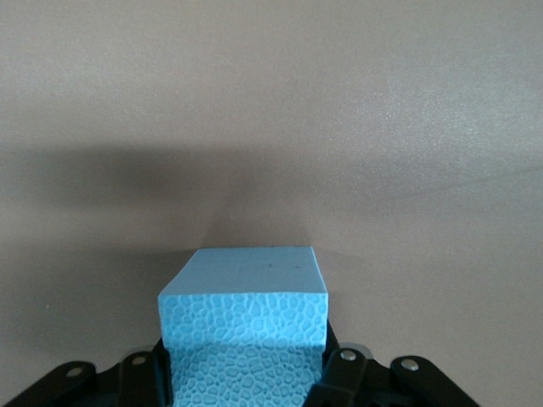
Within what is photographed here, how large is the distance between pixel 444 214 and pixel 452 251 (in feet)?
0.066

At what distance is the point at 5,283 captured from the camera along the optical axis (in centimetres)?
18.2

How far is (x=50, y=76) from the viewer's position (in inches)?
6.32

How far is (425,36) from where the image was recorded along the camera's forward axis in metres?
0.148

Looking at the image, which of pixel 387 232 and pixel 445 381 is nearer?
pixel 445 381

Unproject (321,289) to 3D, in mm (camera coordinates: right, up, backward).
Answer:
(16, -29, -112)

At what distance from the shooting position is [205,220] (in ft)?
0.553

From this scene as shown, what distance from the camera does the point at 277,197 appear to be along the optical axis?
16.5cm

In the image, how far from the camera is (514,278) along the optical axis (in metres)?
0.166

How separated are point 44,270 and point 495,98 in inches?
9.71

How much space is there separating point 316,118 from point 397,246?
0.250 feet

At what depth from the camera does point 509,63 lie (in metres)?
0.148

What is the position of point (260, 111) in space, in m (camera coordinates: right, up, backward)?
(-0.007, 0.045, -0.158)

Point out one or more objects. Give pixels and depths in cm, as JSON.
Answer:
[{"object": "held blue block", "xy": [246, 315], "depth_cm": 11.1}]

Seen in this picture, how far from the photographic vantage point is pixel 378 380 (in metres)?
0.107

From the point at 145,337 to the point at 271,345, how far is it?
104mm

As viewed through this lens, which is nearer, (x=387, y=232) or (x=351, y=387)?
(x=351, y=387)

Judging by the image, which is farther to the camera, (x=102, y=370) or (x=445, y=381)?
(x=102, y=370)
